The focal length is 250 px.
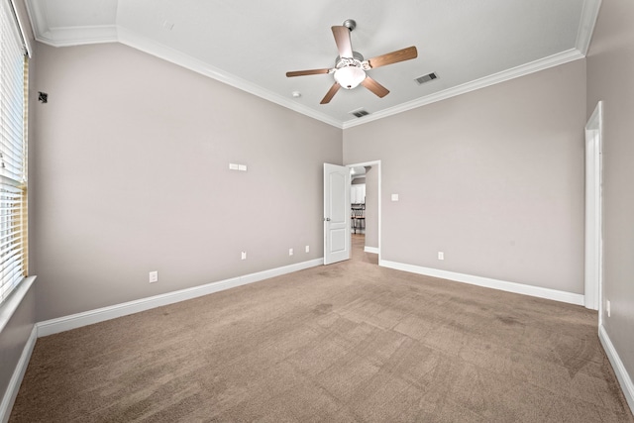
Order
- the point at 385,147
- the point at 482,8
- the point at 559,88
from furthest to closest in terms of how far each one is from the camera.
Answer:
the point at 385,147, the point at 559,88, the point at 482,8

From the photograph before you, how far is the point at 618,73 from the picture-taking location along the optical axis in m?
1.88

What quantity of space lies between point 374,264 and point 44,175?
16.0 feet

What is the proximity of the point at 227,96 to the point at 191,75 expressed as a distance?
504mm

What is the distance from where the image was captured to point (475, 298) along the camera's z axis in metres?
3.22

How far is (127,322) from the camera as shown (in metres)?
2.56

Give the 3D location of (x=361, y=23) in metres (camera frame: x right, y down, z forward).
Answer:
(0.45, -1.94, 2.54)

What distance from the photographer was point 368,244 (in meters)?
6.90

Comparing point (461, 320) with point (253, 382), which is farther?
point (461, 320)

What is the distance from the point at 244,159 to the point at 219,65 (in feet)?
4.22

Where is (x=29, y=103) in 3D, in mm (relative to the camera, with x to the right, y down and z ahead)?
(-2523, -947, 2164)

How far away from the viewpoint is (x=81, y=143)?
2488mm

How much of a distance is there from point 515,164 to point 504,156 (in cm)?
19

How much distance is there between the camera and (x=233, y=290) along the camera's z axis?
11.5 ft

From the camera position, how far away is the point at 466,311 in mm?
2824

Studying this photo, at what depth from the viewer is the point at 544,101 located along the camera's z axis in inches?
128

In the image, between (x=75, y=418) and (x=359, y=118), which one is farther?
(x=359, y=118)

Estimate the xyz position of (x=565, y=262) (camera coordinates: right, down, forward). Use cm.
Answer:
(314, 64, 312)

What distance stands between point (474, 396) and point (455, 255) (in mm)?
2801

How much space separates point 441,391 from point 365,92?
401cm

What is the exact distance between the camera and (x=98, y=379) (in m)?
1.71

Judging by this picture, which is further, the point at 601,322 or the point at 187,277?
the point at 187,277

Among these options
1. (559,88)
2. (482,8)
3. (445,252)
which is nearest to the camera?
(482,8)
